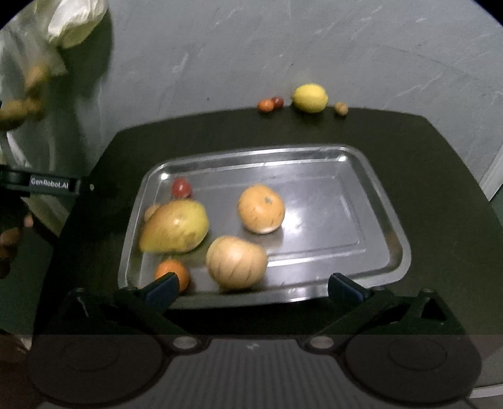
Seen from the camera, of the tan fruit at (236,262) and the lemon the further one is the lemon.
The tan fruit at (236,262) is approximately 5.0 cm in width.
Of the yellow-green mango and the steel tray, nearest the camera position is the yellow-green mango.
The distance separating the orange round fruit at (260,209) and the yellow-green mango at (174,226) is roughly 8.0 cm.
